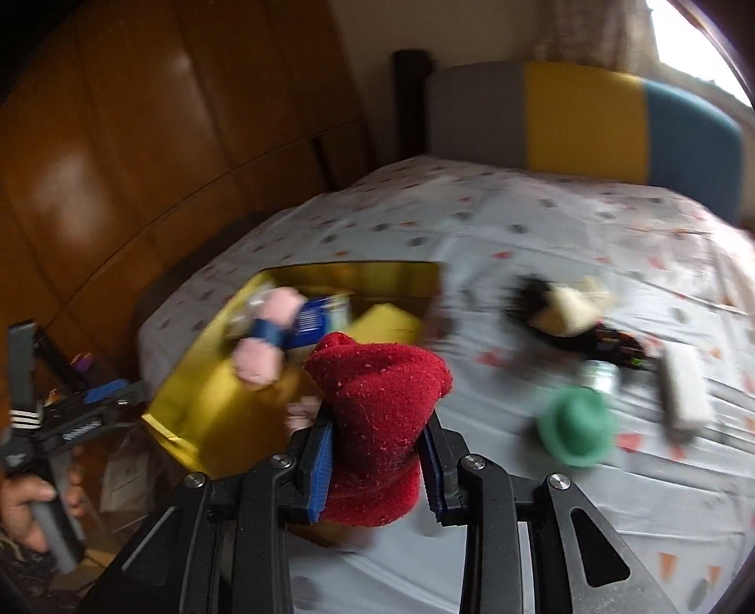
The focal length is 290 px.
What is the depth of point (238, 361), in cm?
28.3
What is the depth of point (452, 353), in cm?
27.4
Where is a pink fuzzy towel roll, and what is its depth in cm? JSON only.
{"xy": [258, 361], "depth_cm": 28.5}
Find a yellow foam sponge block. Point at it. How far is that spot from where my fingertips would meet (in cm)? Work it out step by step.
Where the fingertips would meet: at (377, 409), depth ~ 12.9 cm
Yellow foam sponge block: at (383, 322), depth ~ 27.7 cm
Forward = object depth - fingertip depth = 27.7 - 12.9 = 14.8 cm
Right of the fingertips ~ 0.7 cm
Down from the fingertips ~ -4.3 cm
Total distance = sqrt(forward**2 + right**2 + down**2) = sqrt(14.8**2 + 0.7**2 + (-4.3)**2) = 15.4 cm
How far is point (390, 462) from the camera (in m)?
0.092
